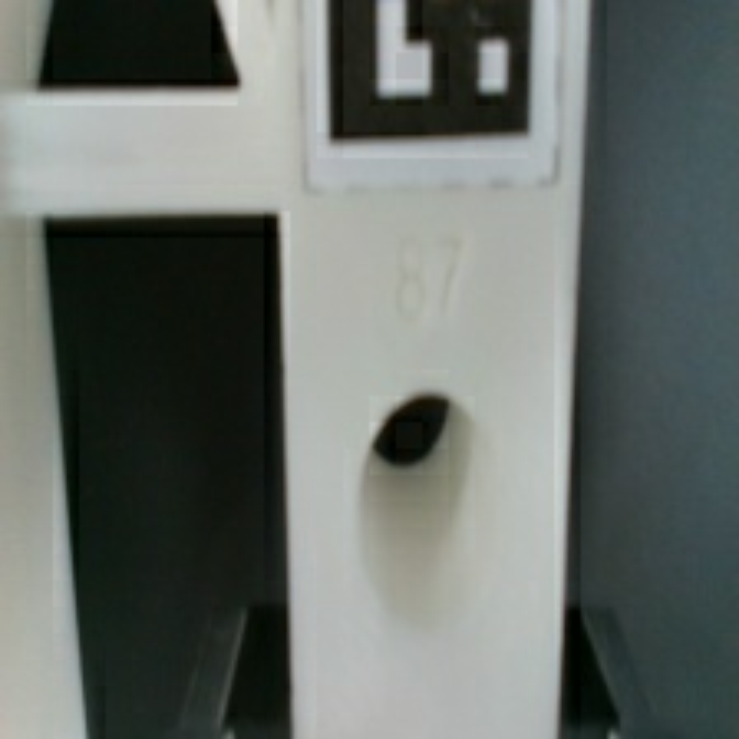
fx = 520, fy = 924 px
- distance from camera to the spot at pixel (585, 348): 10.8 centimetres
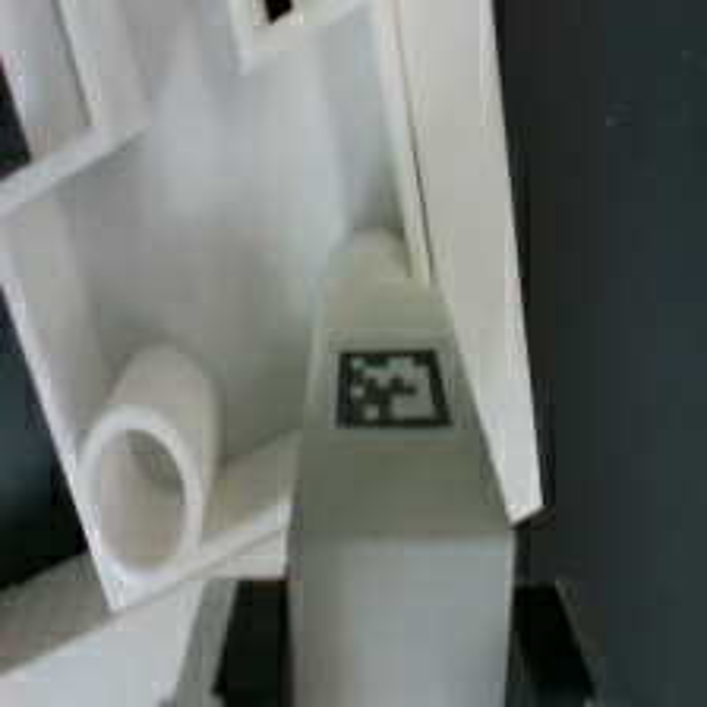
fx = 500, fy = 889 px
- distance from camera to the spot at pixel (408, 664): 6.8 centimetres
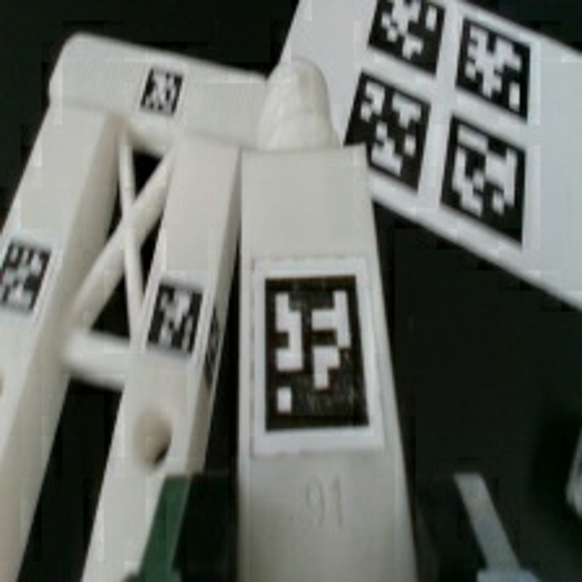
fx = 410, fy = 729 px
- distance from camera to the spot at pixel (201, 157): 21.0 centimetres
